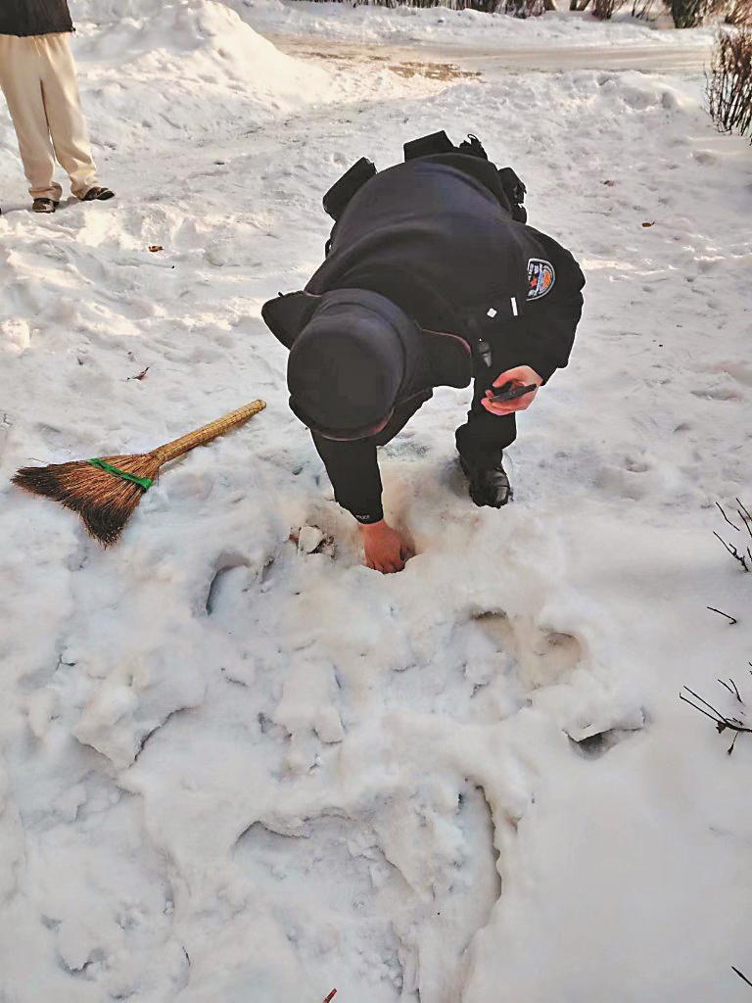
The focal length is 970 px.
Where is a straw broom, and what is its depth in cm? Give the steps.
Position in the image: (117, 476)
Edge pixels: (27, 491), (263, 406)
Size in the image = sqrt((263 - 27)^2 + (491 - 406)^2) = 251 px
Real size: about 73.0 cm
Depth = focal length * real size / size in the image = 970 * 73.0 / 251 = 282.1 cm
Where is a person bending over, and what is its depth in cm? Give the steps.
Position in the image: (424, 322)
Edge pixels: (367, 562), (475, 138)
Size in the image = sqrt((475 - 367)^2 + (562 - 138)^2) = 438 px
Real size: about 98.1 cm
Depth = focal length * real size / size in the image = 970 * 98.1 / 438 = 217.3 cm
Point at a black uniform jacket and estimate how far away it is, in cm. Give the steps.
Position in the image: (441, 285)
Edge pixels: (323, 459), (500, 185)
Size in the image = sqrt((500 - 323)^2 + (459 - 185)^2) = 326 px
Real size: about 73.9 cm
Depth = focal length * real size / size in the image = 970 * 73.9 / 326 = 219.9 cm
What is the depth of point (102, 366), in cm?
350.1
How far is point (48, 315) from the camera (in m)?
3.697
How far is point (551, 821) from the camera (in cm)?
206.4
